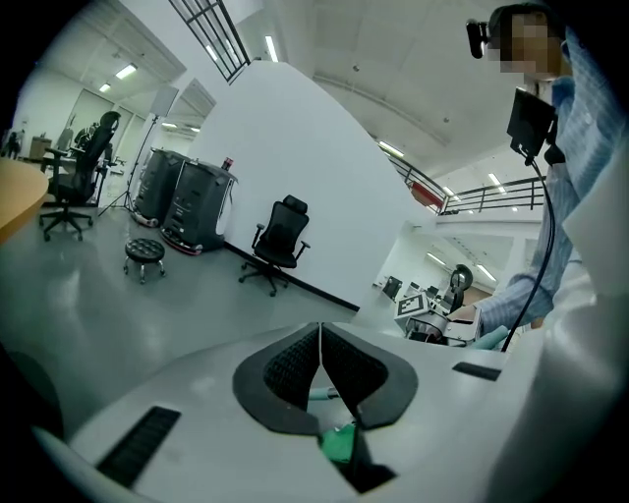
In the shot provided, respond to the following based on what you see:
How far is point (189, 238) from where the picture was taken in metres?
1.38

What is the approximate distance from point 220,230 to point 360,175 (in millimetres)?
2115

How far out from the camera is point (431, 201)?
3483 mm

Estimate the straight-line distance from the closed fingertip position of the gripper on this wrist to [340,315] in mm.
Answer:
2025

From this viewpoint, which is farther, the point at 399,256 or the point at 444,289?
the point at 444,289

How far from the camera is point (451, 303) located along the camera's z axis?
14.840 feet

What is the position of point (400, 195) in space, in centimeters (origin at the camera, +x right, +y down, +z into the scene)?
(127.1, -85.2, 201.1)

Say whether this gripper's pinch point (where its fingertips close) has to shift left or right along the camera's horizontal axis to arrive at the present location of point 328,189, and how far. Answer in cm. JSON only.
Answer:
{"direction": "right", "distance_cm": 15.6}

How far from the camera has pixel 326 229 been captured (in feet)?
6.79

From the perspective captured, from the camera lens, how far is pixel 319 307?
1883 mm

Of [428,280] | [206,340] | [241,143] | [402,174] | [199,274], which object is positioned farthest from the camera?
[428,280]

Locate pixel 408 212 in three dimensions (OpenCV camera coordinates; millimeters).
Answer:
(1417, -608, 2054)

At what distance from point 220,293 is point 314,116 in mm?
2624

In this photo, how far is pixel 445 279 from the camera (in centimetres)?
589.7

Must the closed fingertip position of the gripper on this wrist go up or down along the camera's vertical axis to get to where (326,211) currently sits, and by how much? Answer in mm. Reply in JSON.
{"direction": "up", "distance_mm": 615}

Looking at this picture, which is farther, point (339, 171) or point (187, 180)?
point (339, 171)

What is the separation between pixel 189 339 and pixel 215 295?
534 millimetres

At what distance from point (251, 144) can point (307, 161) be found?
896 millimetres

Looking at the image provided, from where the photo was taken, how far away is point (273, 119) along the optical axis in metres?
1.75

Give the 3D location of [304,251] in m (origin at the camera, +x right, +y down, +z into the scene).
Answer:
(-0.183, 0.003, 2.111)

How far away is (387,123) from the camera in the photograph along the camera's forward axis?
4339mm

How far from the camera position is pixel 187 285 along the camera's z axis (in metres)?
1.03

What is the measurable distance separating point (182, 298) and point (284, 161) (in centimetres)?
200.1

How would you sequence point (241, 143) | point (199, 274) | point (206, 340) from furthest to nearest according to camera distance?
point (241, 143) > point (199, 274) > point (206, 340)

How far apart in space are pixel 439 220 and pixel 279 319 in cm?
443.4

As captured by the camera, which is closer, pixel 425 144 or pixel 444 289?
pixel 425 144

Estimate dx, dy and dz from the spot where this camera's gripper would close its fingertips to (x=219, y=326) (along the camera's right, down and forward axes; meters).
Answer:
(-0.703, 0.483, 0.774)
